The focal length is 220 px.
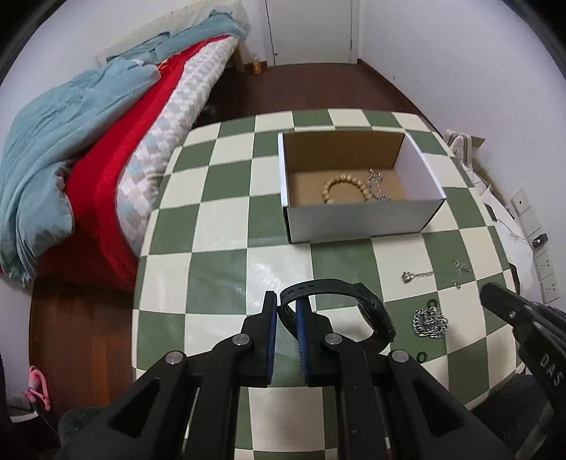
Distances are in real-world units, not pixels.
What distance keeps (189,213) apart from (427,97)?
1443 mm

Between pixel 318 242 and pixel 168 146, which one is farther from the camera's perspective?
pixel 168 146

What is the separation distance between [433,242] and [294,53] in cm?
227.9

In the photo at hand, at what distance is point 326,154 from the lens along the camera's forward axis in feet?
0.926

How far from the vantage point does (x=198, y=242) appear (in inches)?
10.62

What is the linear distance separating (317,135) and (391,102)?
149.1cm

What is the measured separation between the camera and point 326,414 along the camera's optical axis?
16.5 centimetres

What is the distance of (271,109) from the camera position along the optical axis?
3.981 feet

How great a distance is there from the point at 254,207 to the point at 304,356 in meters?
0.237

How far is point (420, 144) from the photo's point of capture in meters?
0.332

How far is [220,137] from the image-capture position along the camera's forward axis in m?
0.377

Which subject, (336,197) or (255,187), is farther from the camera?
(255,187)

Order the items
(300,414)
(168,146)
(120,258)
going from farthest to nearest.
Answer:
(168,146) → (120,258) → (300,414)

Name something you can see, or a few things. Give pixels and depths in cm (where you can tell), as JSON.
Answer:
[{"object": "black watch", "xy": [374, 313], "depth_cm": 10.9}, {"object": "checkered table", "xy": [219, 219], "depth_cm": 28.4}, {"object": "beaded bracelet", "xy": [344, 188]}, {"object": "open cardboard box", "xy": [360, 221], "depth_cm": 22.3}, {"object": "blue cover", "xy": [76, 112]}]

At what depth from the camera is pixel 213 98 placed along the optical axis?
1408 millimetres

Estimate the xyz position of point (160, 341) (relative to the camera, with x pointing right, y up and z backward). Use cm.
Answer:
(-15.0, -12.3, -21.0)

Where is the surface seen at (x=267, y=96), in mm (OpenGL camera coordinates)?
(-128, 1026, -1311)

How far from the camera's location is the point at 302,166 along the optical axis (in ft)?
0.983
